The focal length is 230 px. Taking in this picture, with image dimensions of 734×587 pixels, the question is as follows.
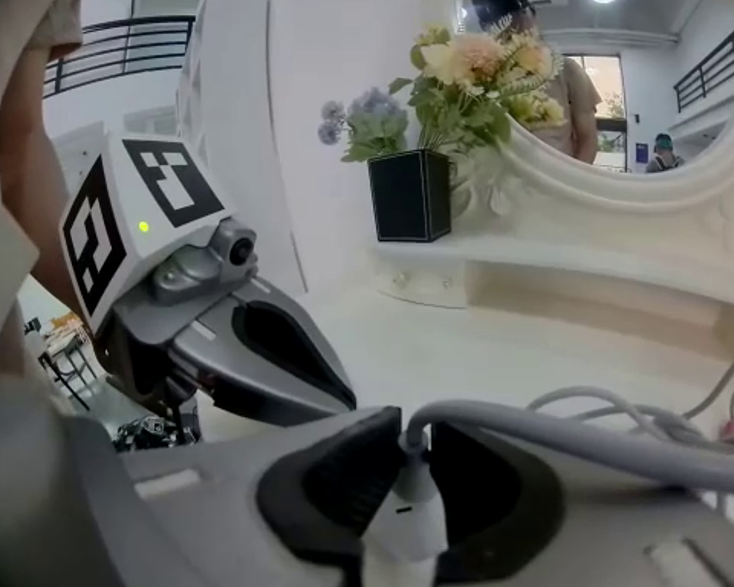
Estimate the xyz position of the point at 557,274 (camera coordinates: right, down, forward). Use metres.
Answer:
(0.271, -0.029, 0.261)

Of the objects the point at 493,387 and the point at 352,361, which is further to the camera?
the point at 352,361

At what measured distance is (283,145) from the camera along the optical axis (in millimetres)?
779

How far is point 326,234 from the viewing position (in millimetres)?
749

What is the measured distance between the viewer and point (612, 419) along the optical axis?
0.328 feet

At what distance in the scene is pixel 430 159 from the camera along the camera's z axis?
0.855ft

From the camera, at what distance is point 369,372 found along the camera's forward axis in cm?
23.2

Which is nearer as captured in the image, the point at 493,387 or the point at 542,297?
the point at 493,387

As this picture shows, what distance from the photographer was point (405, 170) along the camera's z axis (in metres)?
0.272

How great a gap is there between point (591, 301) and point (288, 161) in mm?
962

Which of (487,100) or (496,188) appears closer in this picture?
(487,100)

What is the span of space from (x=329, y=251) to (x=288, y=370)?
668 millimetres

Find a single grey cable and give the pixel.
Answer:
(644, 445)

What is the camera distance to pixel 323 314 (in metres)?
0.378

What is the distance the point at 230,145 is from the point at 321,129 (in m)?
0.575

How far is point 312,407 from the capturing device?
0.121 metres

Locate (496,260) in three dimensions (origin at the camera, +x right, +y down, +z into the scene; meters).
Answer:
(0.142, -0.038, 0.229)

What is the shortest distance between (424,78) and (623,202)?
30.1 centimetres
